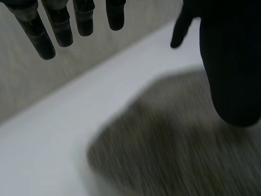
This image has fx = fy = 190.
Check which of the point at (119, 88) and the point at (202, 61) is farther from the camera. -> the point at (119, 88)
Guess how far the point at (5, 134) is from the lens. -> roughly 545 millimeters
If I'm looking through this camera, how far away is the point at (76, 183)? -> roughly 255 millimeters
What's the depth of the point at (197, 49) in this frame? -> roughly 510 millimeters
